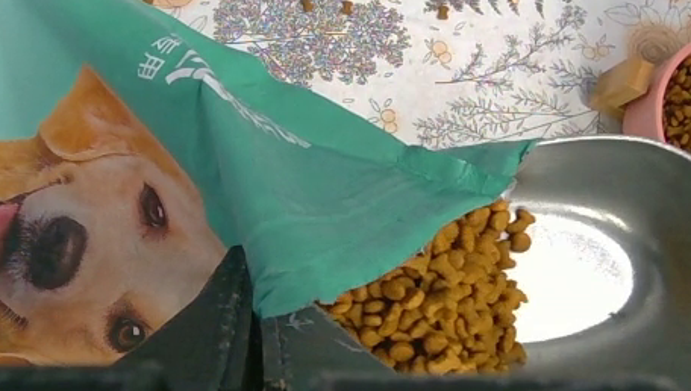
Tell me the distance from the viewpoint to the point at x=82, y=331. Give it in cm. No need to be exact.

18cm.

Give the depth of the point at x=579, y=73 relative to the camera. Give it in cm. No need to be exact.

46cm.

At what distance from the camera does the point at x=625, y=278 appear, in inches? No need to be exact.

9in.

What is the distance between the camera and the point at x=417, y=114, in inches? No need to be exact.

17in.

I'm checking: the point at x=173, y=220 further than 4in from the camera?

Yes.

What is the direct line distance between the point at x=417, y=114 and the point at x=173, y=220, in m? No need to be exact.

0.29m.

